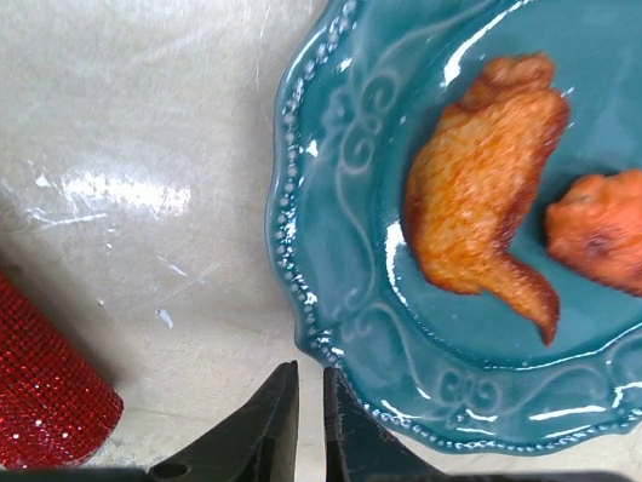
Does dragging the teal plate at (447, 368) leftward take it away from the middle of the image? Return JSON.
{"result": "no"}
If the image were mistakenly rotated 180 degrees, which side of centre would the teal plate at (447, 368) land on, right or left? Return JSON.
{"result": "left"}
Where would you grab the fried chicken wing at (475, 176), its left or right side, to pull it in toward the middle of the image? Return JSON.
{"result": "left"}
